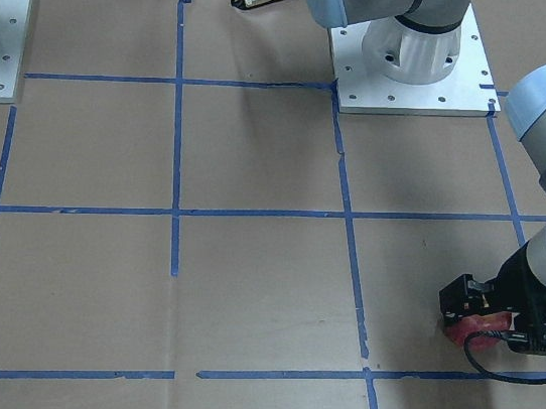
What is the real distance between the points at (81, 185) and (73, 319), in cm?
20.7
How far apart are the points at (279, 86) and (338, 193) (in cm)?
21.8
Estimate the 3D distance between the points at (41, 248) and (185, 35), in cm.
44.6
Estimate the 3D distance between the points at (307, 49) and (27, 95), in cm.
44.9
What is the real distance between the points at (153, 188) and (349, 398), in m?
0.40
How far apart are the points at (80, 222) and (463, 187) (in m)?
0.55
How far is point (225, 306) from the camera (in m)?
0.91
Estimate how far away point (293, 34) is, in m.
1.15
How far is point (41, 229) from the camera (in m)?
0.95
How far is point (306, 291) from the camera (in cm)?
91.7
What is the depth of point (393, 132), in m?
1.06
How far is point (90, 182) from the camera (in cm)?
98.9
